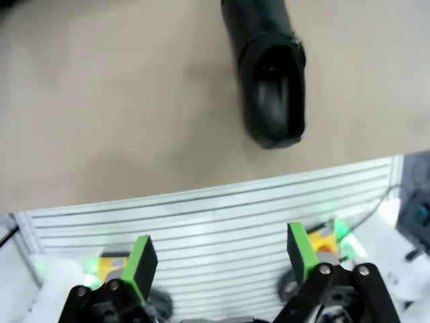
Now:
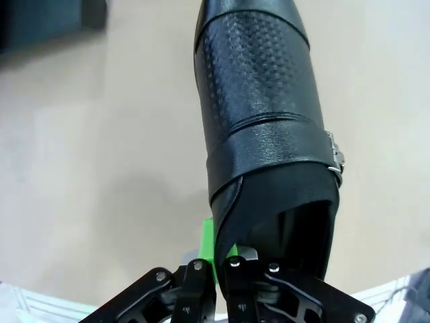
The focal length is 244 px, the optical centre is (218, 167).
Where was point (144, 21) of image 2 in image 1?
out of view
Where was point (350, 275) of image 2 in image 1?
[351, 144]
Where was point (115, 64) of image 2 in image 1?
out of view
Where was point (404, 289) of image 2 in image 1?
[398, 188]
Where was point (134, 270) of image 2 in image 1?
[169, 147]
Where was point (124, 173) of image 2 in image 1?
[158, 57]
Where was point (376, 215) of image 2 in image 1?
[365, 92]
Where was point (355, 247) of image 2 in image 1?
[352, 118]
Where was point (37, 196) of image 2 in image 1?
[68, 97]
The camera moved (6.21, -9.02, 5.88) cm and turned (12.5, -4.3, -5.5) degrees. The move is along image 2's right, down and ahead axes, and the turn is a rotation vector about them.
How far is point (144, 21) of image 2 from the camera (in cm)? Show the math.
In image 1: out of view, so can't triangulate
Depth by eye ≈ 23.8 cm
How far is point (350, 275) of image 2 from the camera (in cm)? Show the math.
In image 1: (351, 144)
Lens distortion: too large to triangulate
Depth by eye ≈ 28.7 cm
